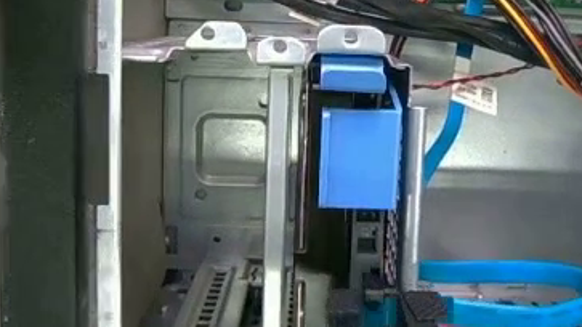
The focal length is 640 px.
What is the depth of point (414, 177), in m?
0.179
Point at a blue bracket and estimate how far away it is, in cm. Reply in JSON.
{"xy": [361, 140], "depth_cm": 16.6}
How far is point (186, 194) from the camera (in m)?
0.320
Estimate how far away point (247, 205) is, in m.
0.322
